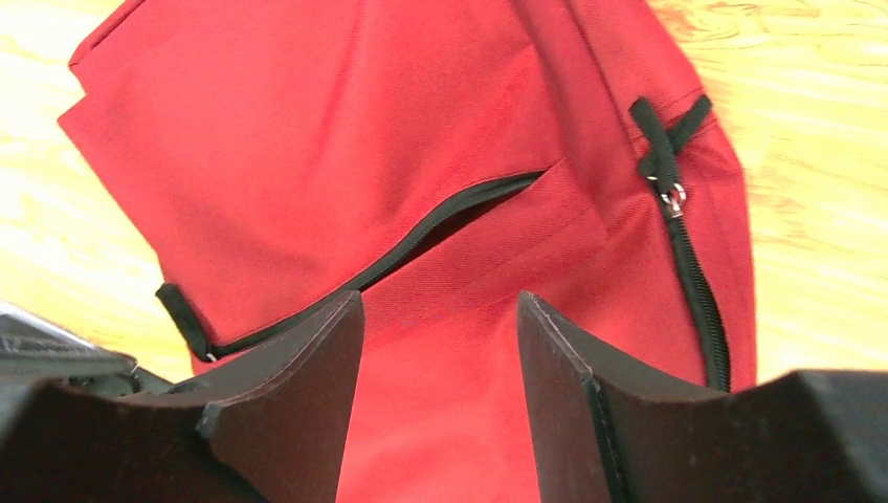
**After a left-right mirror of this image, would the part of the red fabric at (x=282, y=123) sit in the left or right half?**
right

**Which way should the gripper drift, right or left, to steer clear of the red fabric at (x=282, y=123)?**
right

